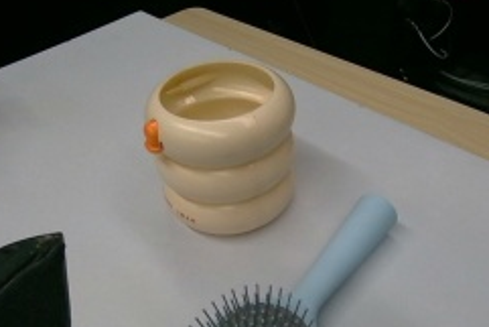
- Which side of the image, right or left, is farther from the pale blue handle?
A: right
B: left
- B: left
- Which way should the pale blue handle be pushed to move it toward the middle of the photo, right or left?
A: left
B: right
- A: left
